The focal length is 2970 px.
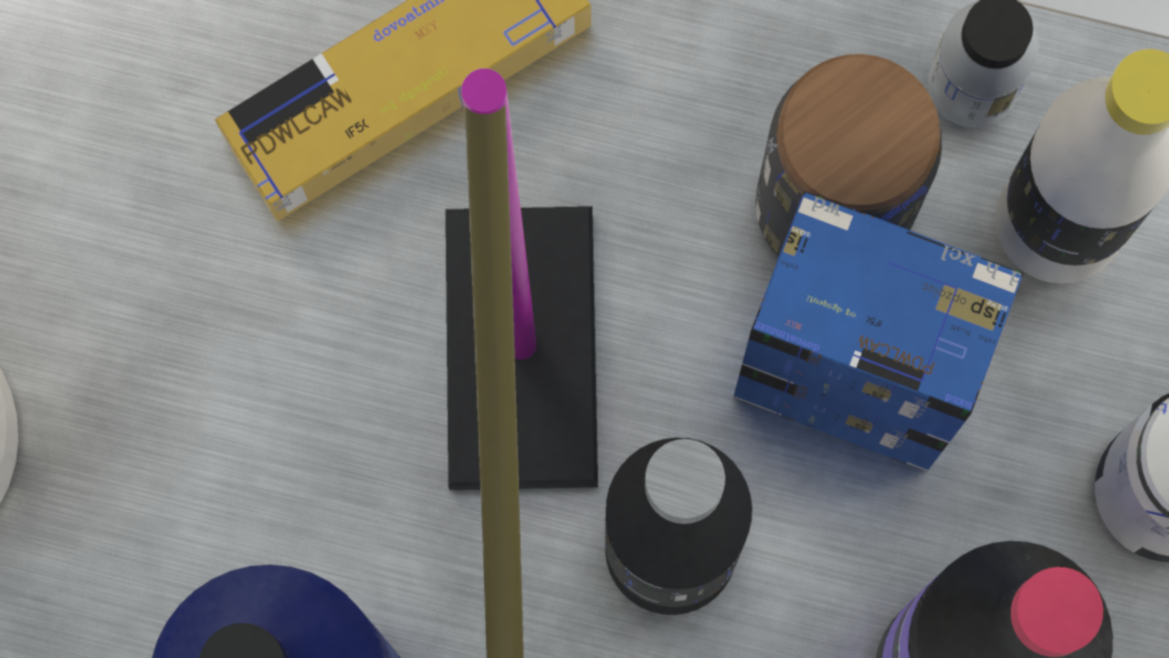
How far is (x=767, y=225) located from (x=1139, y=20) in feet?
2.974

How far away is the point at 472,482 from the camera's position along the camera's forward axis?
52.73 inches

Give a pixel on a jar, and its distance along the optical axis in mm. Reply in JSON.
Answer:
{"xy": [849, 144], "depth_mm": 1240}

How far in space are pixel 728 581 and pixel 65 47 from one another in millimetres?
398

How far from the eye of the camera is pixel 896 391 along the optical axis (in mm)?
1205

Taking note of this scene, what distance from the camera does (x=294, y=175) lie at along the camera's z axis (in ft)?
4.416

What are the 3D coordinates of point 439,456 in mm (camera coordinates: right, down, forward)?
(-66, 58, 1356)

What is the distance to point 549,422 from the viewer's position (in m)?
1.344

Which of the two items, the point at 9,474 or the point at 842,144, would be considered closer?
the point at 842,144

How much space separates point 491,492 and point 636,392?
370mm

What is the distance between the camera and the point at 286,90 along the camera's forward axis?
4.441 feet

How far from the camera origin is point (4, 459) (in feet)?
4.360

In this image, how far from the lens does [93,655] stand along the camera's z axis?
1340mm

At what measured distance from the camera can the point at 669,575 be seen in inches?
47.27

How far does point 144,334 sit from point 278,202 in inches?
3.53

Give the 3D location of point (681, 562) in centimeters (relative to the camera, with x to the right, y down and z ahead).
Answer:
(3.9, 9.3, 119.0)

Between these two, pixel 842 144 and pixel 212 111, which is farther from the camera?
pixel 212 111
